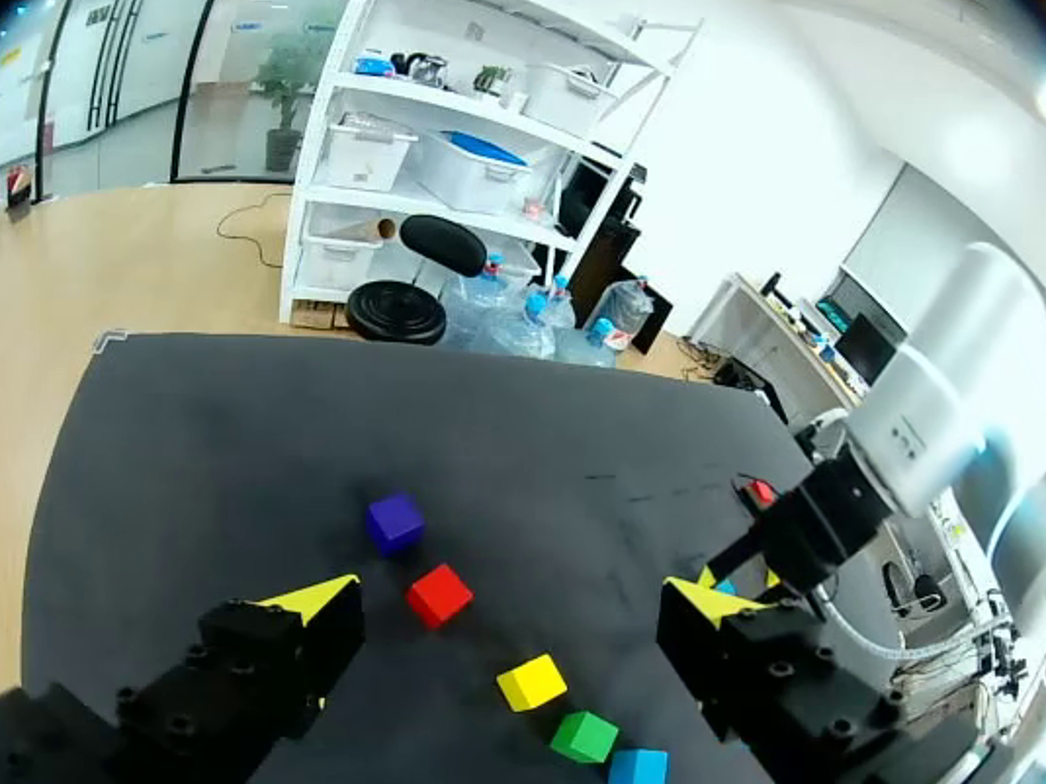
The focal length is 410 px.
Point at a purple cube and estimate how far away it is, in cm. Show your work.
Pixel: (393, 521)
Opposite edges: (382, 498), (405, 545)
Size in pixels = √((405 - 382)² + (545 - 498)²) = 52 px
True size ≈ 3.7 cm
Depth = focal length × true size / size in pixels = 410 × 3.7 / 52 = 29.2 cm
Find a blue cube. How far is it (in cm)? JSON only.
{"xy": [636, 767], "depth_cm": 20.3}
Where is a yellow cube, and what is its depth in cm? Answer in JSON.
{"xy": [532, 683], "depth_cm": 22.8}
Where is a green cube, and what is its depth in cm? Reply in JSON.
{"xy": [583, 738], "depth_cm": 21.1}
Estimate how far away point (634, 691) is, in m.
0.274
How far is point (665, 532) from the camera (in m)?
0.410
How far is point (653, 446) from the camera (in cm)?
50.5
